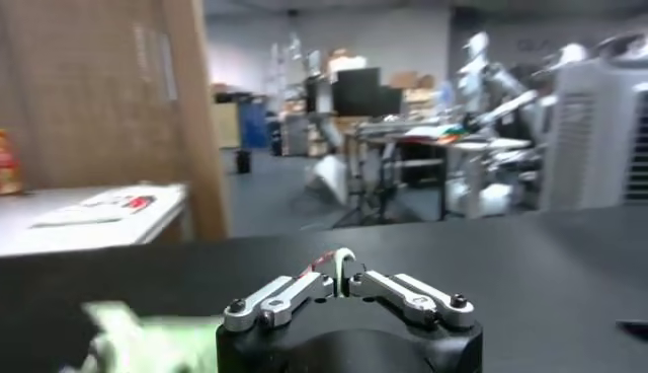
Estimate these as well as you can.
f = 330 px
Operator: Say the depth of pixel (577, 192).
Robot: 1.29 m
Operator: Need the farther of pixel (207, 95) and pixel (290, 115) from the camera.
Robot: Pixel (290, 115)
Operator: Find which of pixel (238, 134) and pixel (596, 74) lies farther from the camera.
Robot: Pixel (238, 134)
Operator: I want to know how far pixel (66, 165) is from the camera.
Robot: 1.27 m
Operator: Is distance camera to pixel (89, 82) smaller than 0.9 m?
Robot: No
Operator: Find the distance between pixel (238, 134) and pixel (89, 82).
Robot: 6.17 m
